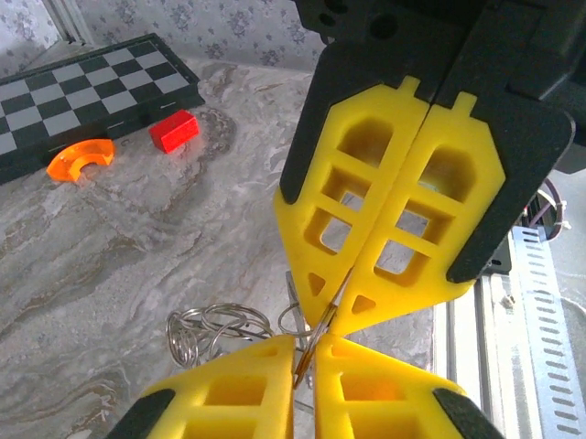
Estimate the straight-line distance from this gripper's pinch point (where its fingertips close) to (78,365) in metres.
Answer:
0.333

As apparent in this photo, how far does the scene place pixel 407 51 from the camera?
7.4 centimetres

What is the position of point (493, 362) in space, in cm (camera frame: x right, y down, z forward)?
(18.5, 13.5, 33.6)

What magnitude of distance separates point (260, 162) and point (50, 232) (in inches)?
10.60

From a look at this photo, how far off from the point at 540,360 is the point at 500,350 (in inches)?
1.45

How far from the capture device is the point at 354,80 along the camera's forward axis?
7.7 centimetres

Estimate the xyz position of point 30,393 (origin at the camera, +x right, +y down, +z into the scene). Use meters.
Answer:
(-0.239, 0.156, 0.318)

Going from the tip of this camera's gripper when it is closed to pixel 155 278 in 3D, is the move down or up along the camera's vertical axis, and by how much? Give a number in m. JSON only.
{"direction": "down", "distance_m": 0.028}

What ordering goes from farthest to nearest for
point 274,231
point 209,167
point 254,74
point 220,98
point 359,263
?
point 254,74
point 220,98
point 209,167
point 274,231
point 359,263

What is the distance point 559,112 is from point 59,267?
18.06 inches

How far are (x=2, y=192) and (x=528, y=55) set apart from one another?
0.579m

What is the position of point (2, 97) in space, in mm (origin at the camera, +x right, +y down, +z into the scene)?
(-425, -177, 511)

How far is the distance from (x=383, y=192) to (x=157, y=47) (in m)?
0.640

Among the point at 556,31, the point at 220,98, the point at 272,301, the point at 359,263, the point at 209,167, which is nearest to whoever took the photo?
the point at 556,31

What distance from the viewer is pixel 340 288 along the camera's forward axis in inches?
3.54

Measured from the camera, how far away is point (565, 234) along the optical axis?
0.423 meters

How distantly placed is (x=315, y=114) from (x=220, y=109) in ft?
1.699

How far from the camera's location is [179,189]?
462 millimetres

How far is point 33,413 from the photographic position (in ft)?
1.014

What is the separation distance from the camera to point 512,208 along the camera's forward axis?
72mm

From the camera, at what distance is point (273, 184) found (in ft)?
1.537

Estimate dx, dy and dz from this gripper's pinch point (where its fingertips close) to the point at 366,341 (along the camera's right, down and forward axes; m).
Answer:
(0.066, 0.083, 0.255)

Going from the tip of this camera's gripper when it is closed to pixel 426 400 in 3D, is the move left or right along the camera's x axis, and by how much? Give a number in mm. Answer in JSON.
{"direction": "right", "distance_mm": 20}

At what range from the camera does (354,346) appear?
0.081 meters

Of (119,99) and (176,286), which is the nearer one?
(176,286)

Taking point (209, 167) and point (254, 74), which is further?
point (254, 74)

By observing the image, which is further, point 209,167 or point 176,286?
point 209,167
